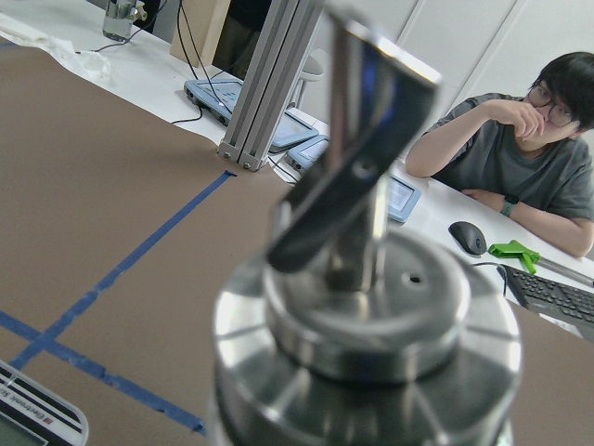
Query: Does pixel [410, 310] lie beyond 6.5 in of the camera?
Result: no
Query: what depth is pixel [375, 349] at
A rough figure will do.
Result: 4 in
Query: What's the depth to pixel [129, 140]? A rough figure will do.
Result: 22 in
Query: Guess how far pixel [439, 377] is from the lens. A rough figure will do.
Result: 4 in
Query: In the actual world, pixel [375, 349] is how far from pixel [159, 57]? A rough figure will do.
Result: 49 in
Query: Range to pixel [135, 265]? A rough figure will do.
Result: 16 in
